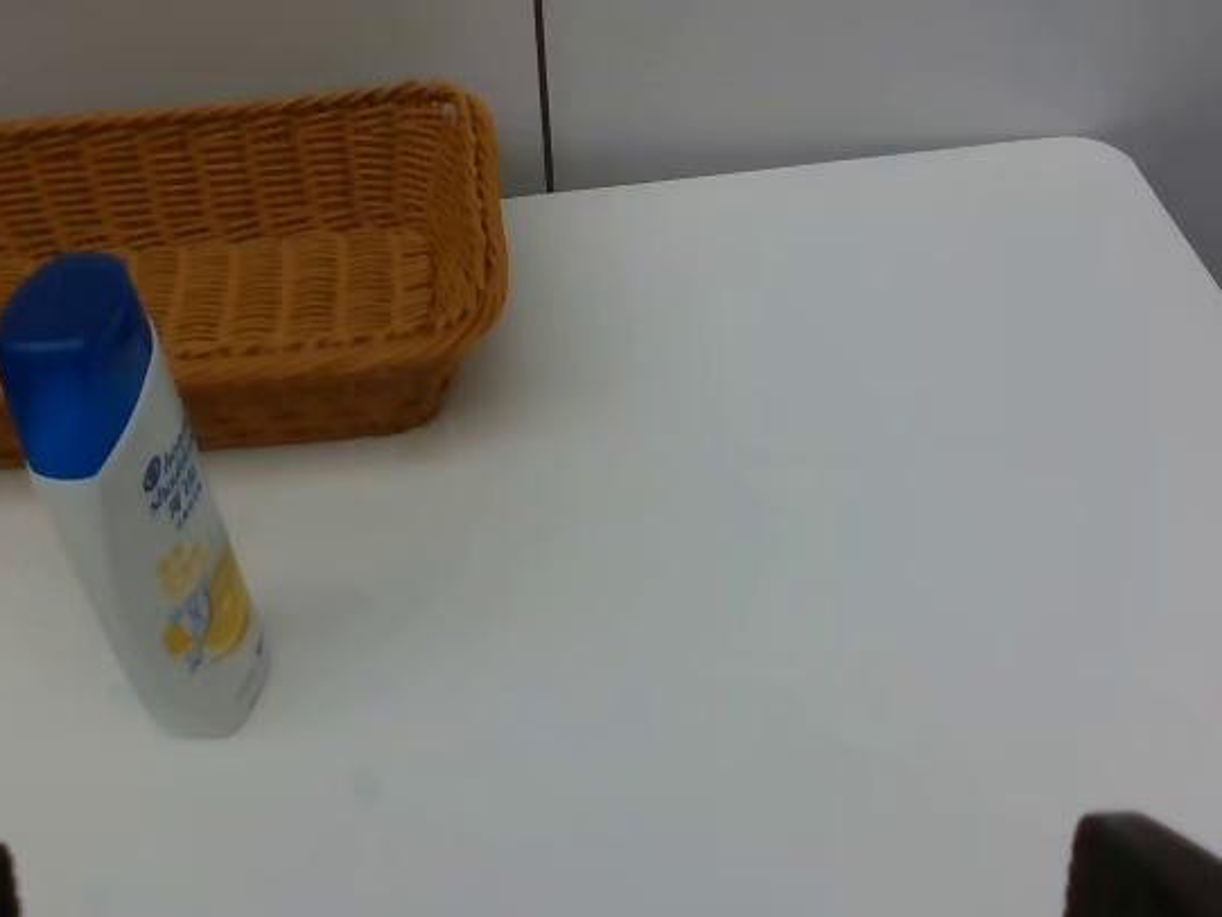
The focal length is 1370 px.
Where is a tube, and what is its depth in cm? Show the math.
Position in the image: (138, 522)
Edges: (54, 529), (202, 474)
Span in the image = √((202 - 54)² + (529 - 474)²) = 158 px
Physical span ≈ 4.8 cm
Depth = focal length · physical span / span in the image = 1370 · 4.8 / 158 = 41.6 cm
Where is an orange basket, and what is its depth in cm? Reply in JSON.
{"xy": [161, 251], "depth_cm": 68.7}
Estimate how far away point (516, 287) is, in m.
0.651
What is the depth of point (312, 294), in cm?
65.2
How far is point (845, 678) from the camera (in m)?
0.473
